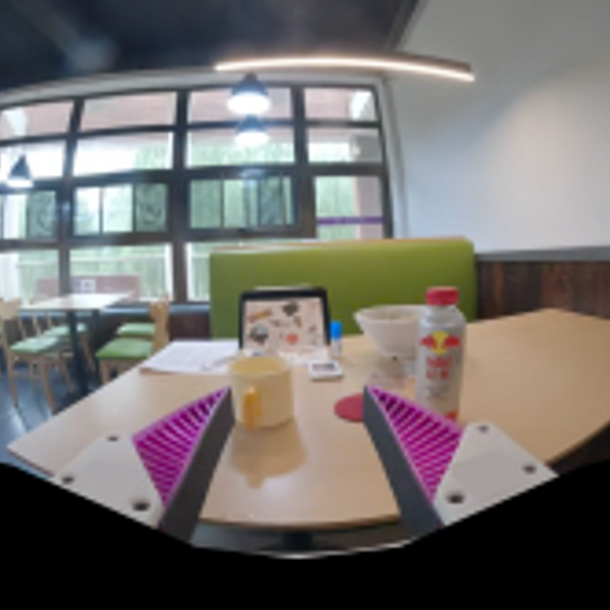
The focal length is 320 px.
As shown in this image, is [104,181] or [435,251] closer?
[435,251]

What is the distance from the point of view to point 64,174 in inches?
95.12

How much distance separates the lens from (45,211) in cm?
241.0

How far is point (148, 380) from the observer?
0.60 meters

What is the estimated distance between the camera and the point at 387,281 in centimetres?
141.3

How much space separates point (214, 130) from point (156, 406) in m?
3.15

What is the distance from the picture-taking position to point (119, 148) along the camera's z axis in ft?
8.65

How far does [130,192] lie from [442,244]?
2.90 meters

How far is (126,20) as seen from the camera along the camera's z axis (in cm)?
150.8

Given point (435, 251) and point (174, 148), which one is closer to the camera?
point (435, 251)

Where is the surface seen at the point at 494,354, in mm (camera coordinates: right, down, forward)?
(414, 121, 612)

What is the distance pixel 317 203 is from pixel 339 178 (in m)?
0.36

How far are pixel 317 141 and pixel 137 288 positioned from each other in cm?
237.1

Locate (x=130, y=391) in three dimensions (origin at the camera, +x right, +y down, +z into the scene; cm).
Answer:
(-33.3, 17.6, 53.9)

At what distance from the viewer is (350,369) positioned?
2.118 ft

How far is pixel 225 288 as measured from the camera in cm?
141.0

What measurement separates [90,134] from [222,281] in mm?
2773

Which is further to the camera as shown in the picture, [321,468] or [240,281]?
[240,281]

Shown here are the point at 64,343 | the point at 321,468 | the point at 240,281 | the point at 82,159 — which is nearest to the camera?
the point at 321,468

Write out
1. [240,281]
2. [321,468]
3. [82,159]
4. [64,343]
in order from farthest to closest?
[82,159], [64,343], [240,281], [321,468]

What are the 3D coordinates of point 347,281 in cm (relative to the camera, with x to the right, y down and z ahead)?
(18.6, -10.3, 140.8)

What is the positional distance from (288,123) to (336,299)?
2.43 metres

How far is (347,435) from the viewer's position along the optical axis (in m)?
0.39
